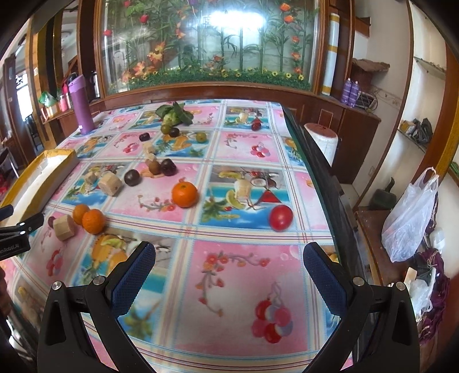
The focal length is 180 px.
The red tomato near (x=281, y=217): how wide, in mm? 29 millimeters
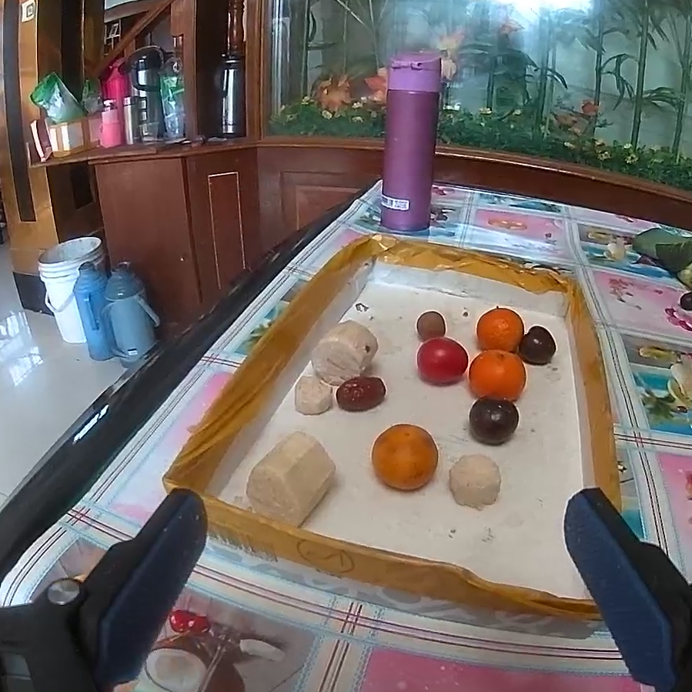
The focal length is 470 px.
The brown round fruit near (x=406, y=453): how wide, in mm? 32 millimeters
